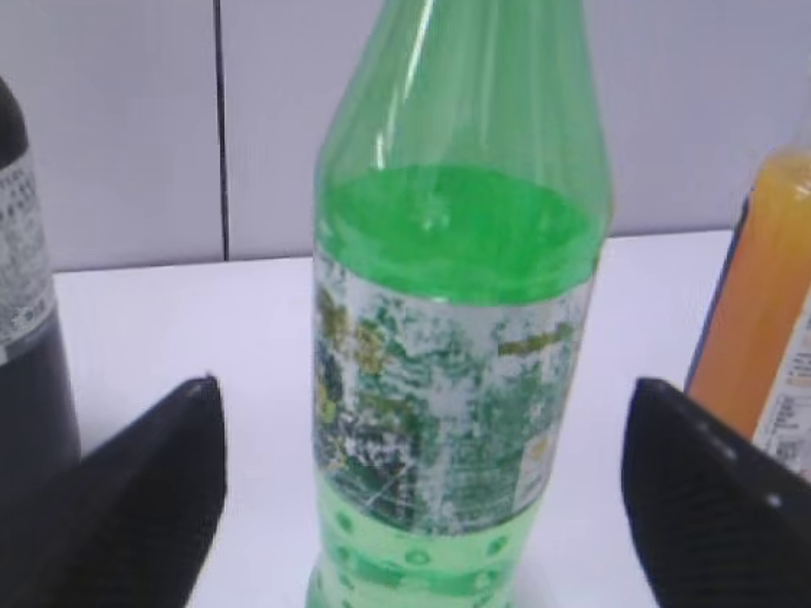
Prompt: If the image were flipped vertically, which would be further left, the wine bottle at pixel column 10, row 435 or the orange juice bottle at pixel column 790, row 307?
Response: the wine bottle

Prompt: To nest the wine bottle at pixel column 10, row 435 onto the orange juice bottle at pixel column 790, row 307, which horizontal direction must the wine bottle at pixel column 10, row 435 move as the camera sees it: right or left?
Response: right

